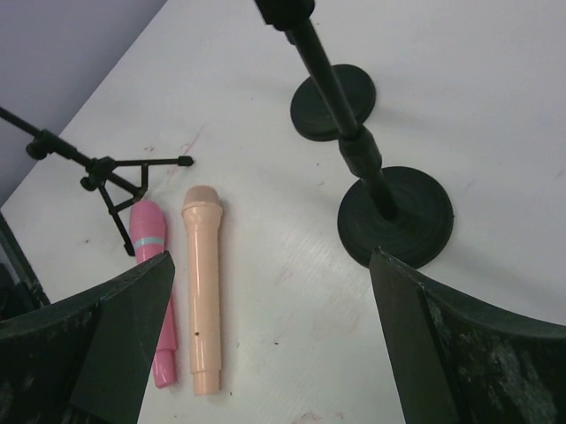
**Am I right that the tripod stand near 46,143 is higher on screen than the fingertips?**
yes

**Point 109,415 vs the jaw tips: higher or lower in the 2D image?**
lower

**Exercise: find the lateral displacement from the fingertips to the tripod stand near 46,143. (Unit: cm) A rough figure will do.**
left: 27 cm

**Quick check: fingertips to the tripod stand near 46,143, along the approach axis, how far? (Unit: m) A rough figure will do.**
0.24 m

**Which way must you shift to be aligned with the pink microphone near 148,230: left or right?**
left

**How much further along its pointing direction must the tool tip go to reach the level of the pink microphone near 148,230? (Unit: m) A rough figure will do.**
0.19 m

